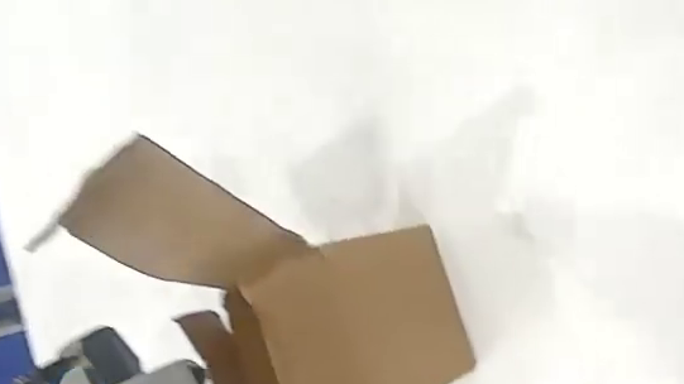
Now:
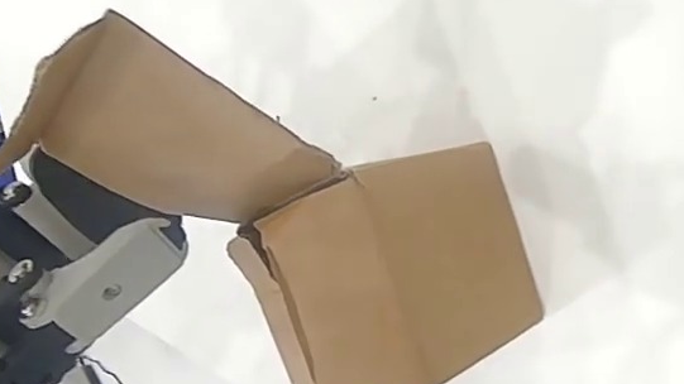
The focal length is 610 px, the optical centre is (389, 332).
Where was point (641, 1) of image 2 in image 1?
[517, 98]
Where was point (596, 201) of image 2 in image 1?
[515, 251]
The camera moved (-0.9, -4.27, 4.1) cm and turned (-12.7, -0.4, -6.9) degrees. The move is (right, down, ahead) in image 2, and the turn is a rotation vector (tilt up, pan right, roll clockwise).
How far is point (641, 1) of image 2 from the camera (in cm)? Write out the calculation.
Match in image 1: (517, 98)
Lens distortion: small
Without the rotation = (517, 98) rotated by (12.7, 0.4, 6.9) degrees = (576, -54)
Disparity in x = 576 − 641 = -65 px
Pixels from centre = 576 − 389 = 187 px
Depth = (focal length × move right − pixels from centre × move ahead) / disparity = (610 × (-0.9) − 187 × 4.1) / (-65) = (-549 − 766.7) / (-65) = -1315.7 / (-65) = 20.2 cm
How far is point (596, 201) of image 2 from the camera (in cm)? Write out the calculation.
Match in image 1: (515, 251)
Lens distortion: small
Without the rotation = (515, 251) rotated by (12.7, 0.4, 6.9) degrees = (544, 124)
Disparity in y = 124 − 201 = -77 px
Pixels from centre = 124 − 332 = -208 px
Depth = (focal length × move down − pixels from centre × move ahead) / disparity = (610 × (-4.27) − (-208) × 4.1) / (-77) = (-2604.7 − (-852.8)) / (-77) = -1751.9 / (-77) = 22.8 cm
